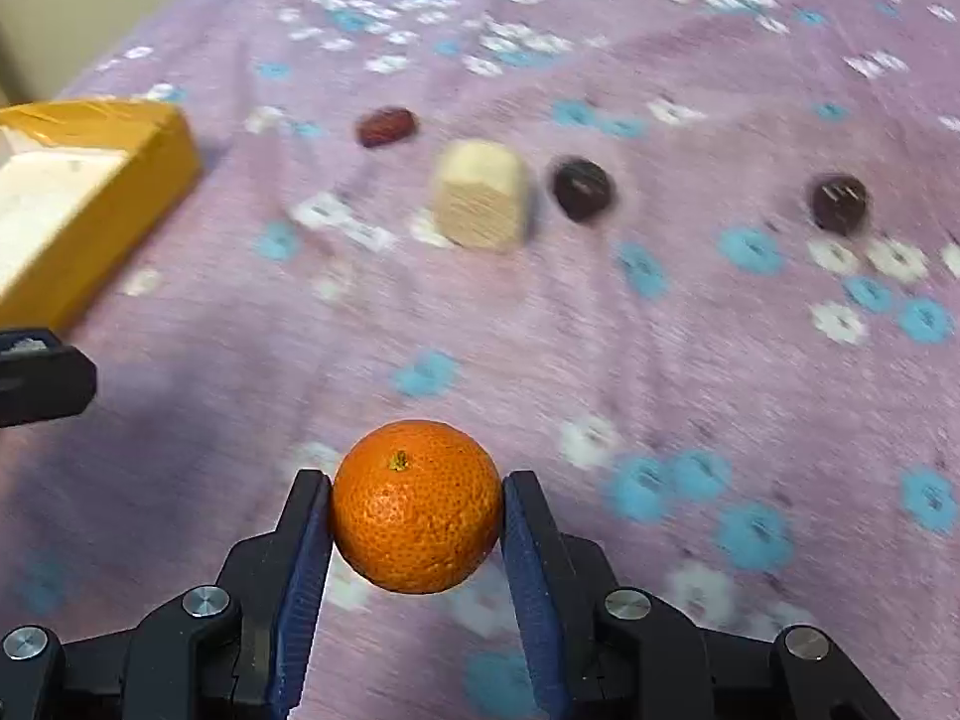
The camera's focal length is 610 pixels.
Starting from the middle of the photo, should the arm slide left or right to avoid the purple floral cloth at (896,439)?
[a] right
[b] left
[b] left
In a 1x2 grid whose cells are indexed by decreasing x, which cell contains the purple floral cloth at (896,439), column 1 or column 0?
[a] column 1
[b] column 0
[b] column 0
